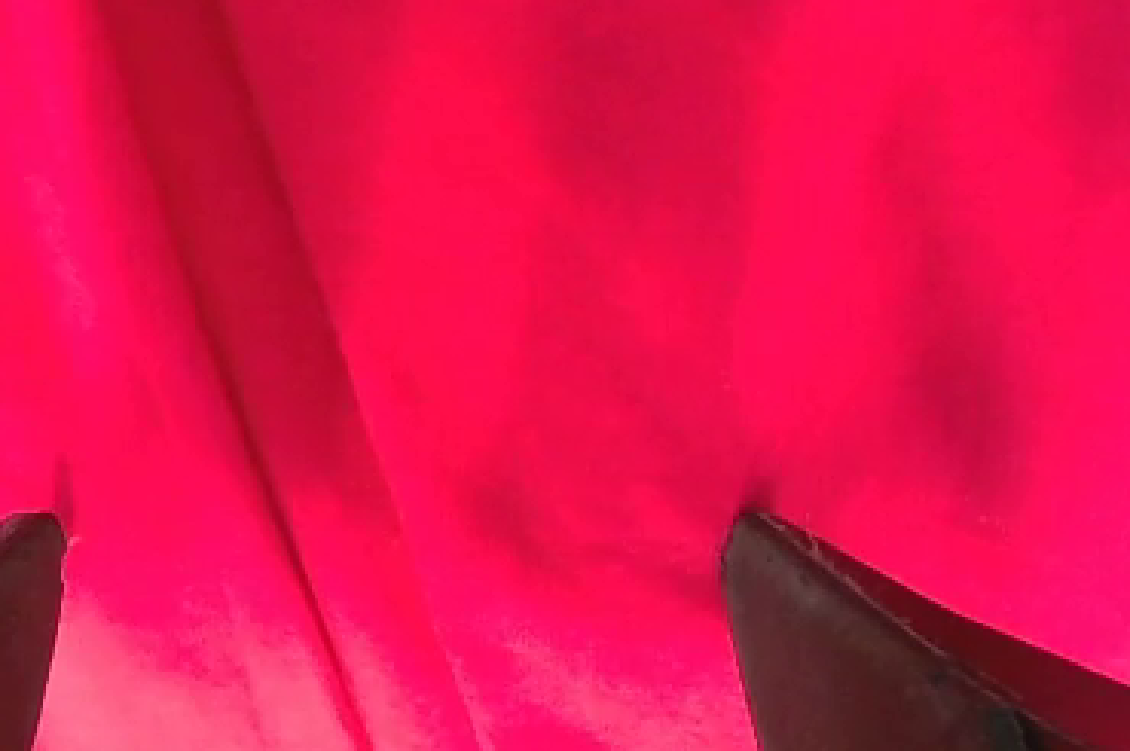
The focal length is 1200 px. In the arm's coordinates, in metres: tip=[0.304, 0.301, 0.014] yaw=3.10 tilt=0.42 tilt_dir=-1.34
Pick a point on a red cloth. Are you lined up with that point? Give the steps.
Red cloth: at (413, 132)
Going straight down, the gripper lands at: (389, 547)
Error right in the picture ≈ 0.004 m
Error up in the picture ≈ 0.053 m
Picture right, in the arm's axes = (cos(yaw), sin(yaw)) = (cos(3.10), sin(3.10)) = (-0.999, 0.042)
Picture up, in the arm's axes = (-sin(yaw), cos(yaw)) = (-0.042, -0.999)
Move = error right · picture right + error up · picture up = 0.004 · (-0.999, 0.042) + 0.053 · (-0.042, -0.999) = (-0.006, -0.053) m
New position = tip + move = (0.304, 0.301) + (-0.006, -0.053) = (0.298, 0.248) m
Distance to move = √((-0.006)² + (-0.053)²) = 0.053 m
Lined up (within 0.02 m)? 0.053 ≥ 0.02, so no
